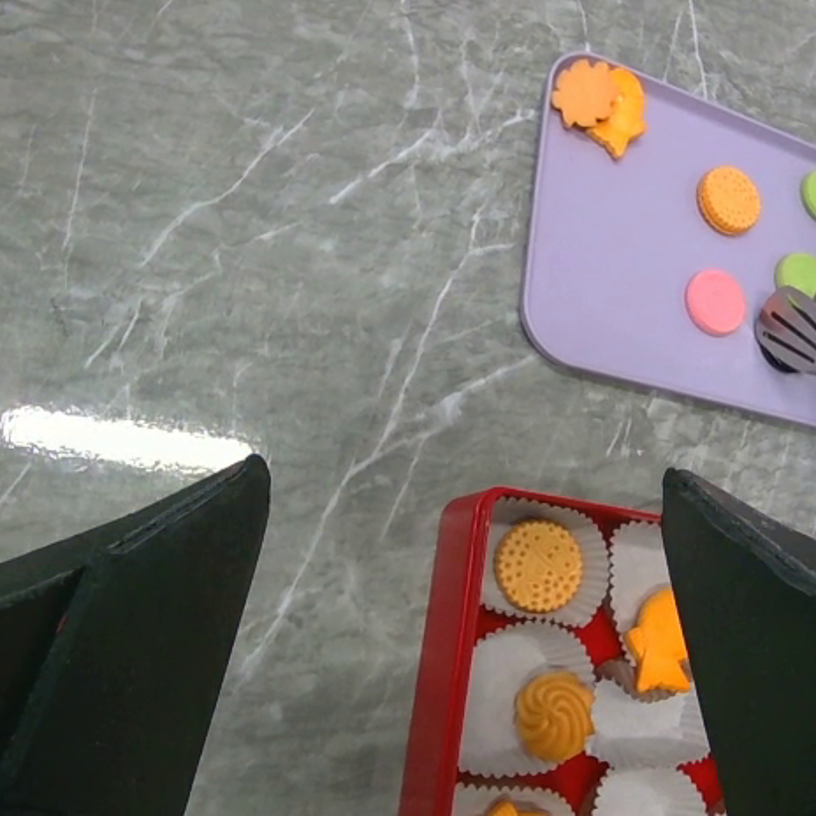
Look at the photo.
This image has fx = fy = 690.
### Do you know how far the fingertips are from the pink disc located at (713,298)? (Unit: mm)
about 353 mm

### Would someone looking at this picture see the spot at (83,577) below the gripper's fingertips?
yes

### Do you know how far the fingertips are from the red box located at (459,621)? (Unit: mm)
about 175 mm

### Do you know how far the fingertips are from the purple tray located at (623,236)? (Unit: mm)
about 334 mm

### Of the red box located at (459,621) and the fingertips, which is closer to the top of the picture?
the fingertips

